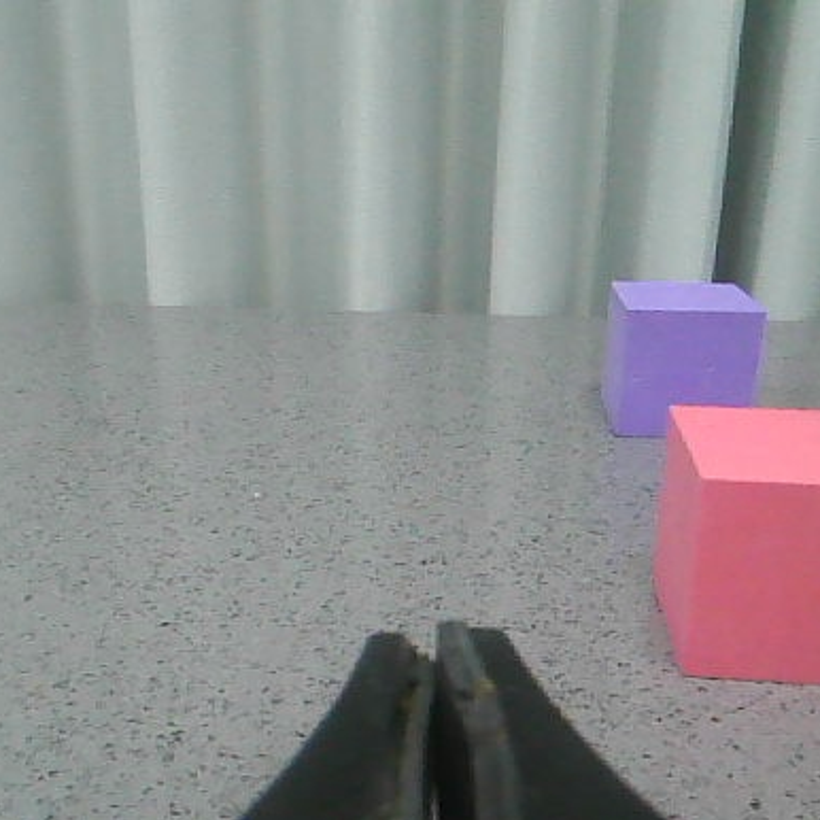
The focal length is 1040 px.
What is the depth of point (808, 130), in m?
0.652
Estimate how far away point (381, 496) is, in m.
0.406
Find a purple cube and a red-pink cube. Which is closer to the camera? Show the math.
Purple cube: at (687, 340), depth ≈ 45.3 cm
Red-pink cube: at (795, 519), depth ≈ 27.1 cm
Compare the depths: 27.1 < 45.3
Closer to the camera: red-pink cube
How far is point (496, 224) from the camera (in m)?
0.677
